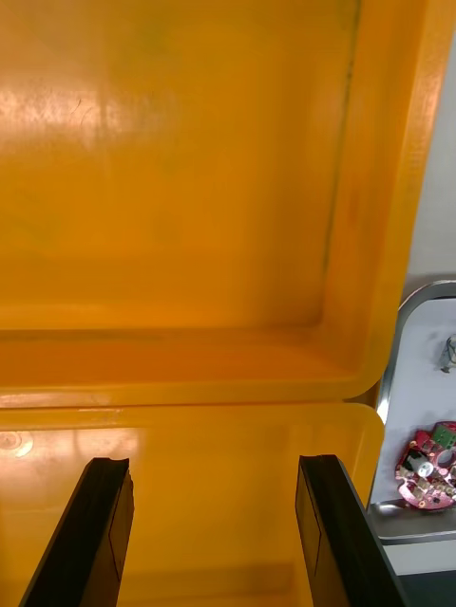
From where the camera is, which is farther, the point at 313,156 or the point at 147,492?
the point at 147,492

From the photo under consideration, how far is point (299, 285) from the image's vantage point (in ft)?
0.91

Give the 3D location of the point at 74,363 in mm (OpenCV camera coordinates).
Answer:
(-92, 44, 237)

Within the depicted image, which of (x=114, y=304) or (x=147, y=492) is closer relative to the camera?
(x=114, y=304)

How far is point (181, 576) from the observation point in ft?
1.23

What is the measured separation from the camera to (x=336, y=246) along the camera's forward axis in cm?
25.8

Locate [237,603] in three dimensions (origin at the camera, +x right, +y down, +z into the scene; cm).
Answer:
(2.0, 32.6, 38.8)

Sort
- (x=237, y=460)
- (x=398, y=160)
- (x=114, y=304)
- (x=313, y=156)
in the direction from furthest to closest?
(x=237, y=460) → (x=114, y=304) → (x=313, y=156) → (x=398, y=160)

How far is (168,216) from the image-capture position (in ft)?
0.82

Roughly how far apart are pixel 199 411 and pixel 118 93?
0.652ft

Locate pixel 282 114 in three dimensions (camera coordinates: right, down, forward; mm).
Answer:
(40, -114, 235)

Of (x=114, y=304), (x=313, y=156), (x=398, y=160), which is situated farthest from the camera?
(x=114, y=304)

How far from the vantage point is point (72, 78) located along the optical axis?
0.22m

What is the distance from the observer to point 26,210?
9.44 inches

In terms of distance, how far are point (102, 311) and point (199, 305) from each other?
70mm

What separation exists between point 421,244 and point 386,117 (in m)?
0.12

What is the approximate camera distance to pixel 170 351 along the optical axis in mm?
255

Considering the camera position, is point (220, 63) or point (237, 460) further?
point (237, 460)

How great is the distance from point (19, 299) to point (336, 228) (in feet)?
0.74

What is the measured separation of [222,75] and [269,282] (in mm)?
138

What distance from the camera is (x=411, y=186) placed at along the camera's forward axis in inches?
7.55

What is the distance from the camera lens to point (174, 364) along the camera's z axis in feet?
0.79
